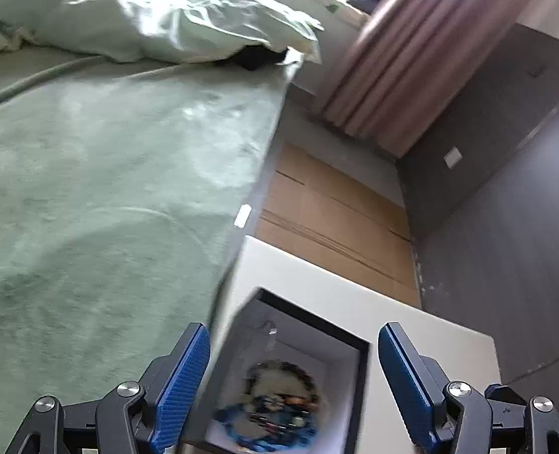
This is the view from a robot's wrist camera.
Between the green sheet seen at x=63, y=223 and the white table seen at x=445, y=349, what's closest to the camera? the green sheet
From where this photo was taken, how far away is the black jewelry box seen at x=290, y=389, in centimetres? 21.7 centimetres
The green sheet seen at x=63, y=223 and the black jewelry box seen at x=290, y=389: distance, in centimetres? 23.6 centimetres
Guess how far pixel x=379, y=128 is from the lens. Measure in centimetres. 155.9 centimetres
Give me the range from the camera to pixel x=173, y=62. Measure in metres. 0.470 metres
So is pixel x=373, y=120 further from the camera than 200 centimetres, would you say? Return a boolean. false
